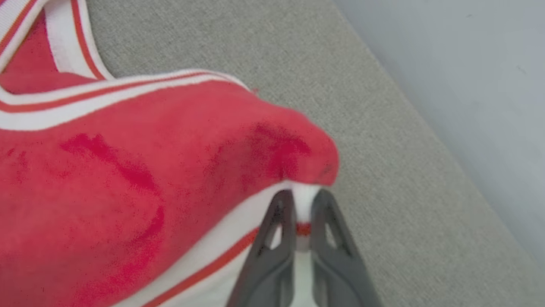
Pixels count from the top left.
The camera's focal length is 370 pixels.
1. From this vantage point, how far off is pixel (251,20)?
That's 25.3 cm.
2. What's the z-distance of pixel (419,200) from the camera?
That's 26.2 cm.
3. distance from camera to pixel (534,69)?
31.7 cm or so.
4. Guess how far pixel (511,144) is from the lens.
Somewhere near 38.4 cm.
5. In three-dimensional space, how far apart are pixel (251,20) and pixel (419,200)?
Somewhere around 17.1 cm.
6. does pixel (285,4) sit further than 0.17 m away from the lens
Yep.
